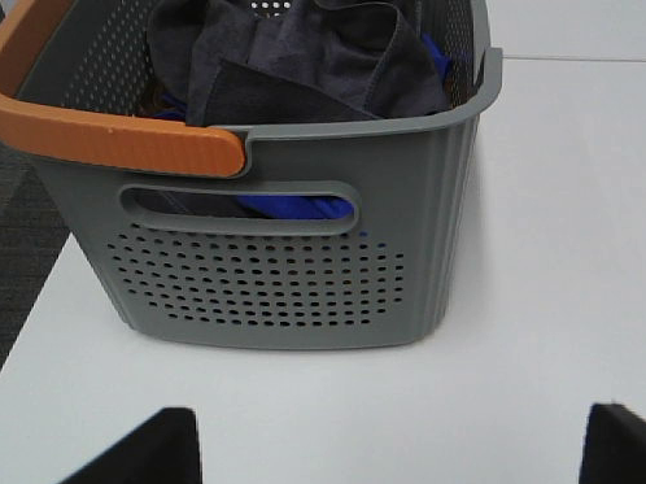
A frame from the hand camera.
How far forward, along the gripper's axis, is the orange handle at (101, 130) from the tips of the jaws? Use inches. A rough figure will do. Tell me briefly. Close to 7 inches.
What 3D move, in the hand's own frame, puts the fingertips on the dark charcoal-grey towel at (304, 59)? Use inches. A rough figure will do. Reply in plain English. Looks like 2 inches to the left, 2 inches up and 17 inches forward.
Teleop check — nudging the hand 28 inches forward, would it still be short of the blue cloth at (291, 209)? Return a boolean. false
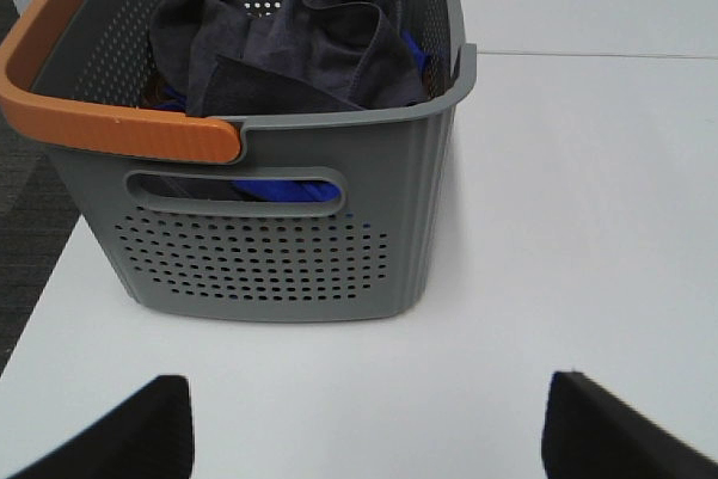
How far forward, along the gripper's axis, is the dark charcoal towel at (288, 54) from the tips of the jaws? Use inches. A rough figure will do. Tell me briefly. Close to 17 inches.
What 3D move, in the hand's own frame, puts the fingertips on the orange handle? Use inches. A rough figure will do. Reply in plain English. Looks like 5 inches to the left, 1 inch up and 8 inches forward.
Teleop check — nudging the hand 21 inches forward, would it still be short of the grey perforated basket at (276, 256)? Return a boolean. false
